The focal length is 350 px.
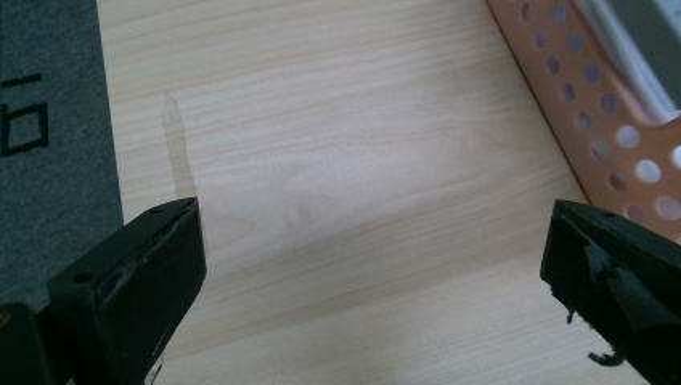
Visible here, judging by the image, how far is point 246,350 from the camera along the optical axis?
0.15 m

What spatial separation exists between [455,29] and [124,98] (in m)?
0.18

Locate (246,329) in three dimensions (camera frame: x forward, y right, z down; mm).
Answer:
(155, -42, 61)

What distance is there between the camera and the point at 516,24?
0.581 ft

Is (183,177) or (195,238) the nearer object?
(195,238)

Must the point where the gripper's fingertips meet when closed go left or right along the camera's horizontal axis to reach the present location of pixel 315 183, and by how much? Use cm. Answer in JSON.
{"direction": "left", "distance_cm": 2.2}

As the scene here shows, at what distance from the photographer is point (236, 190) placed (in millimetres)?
171

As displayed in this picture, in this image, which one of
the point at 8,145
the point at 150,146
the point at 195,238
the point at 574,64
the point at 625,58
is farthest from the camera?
the point at 8,145

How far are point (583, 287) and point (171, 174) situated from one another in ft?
0.56

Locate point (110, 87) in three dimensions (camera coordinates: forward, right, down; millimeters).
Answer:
(184, -123, -56)

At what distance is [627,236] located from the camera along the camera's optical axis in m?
0.07

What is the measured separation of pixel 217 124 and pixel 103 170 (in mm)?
829

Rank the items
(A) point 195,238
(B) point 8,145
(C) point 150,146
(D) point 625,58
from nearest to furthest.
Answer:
(A) point 195,238 < (D) point 625,58 < (C) point 150,146 < (B) point 8,145

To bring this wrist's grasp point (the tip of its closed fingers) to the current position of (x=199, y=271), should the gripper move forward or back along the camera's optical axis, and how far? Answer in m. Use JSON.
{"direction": "back", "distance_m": 0.026}

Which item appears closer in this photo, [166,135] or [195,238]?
[195,238]

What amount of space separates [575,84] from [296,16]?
0.475 ft

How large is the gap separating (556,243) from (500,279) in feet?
0.28

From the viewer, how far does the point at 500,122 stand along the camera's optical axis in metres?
0.18

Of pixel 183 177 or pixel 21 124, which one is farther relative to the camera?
pixel 21 124

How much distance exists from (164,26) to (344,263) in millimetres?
164

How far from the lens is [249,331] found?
155 millimetres

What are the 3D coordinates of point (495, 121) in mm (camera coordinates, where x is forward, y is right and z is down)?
(180, 80, -37)

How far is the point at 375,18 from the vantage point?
0.642 ft

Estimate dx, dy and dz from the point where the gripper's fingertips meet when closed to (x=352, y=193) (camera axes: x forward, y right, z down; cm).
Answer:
(5.7, -0.4, -0.7)

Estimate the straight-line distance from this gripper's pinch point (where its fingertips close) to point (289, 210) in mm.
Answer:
65

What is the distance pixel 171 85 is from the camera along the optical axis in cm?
18.4

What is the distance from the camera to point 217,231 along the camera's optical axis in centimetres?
16.6
